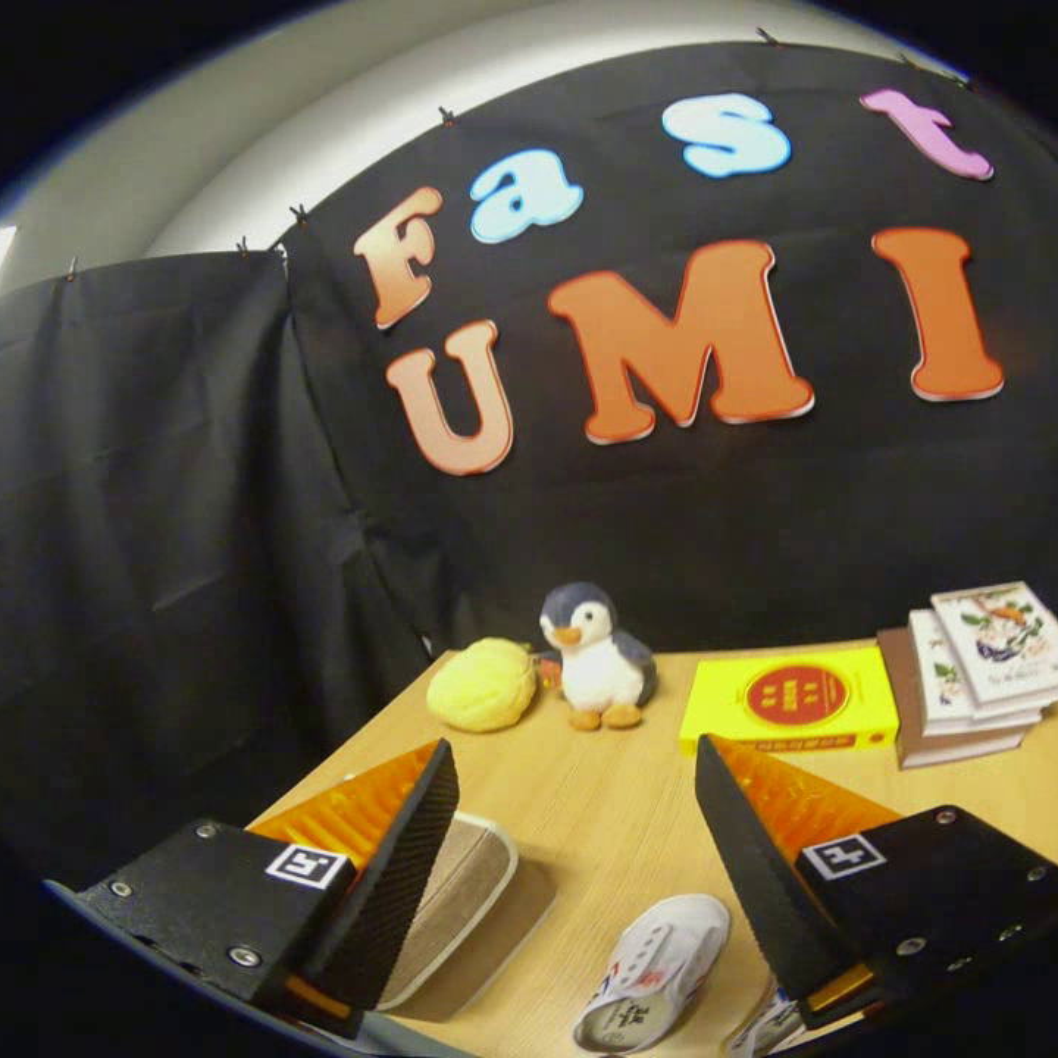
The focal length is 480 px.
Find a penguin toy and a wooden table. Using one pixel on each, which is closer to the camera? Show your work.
Penguin toy: pixel (597, 657), depth ≈ 62.6 cm
Wooden table: pixel (613, 823), depth ≈ 44.3 cm
Compare the depths: 44.3 < 62.6
Closer to the camera: wooden table
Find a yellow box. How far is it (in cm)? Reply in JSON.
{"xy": [791, 700], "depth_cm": 51.7}
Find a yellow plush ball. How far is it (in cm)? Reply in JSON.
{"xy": [484, 685], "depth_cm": 64.3}
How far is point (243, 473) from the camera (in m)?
0.943
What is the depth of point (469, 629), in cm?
116.3
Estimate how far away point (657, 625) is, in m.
0.887
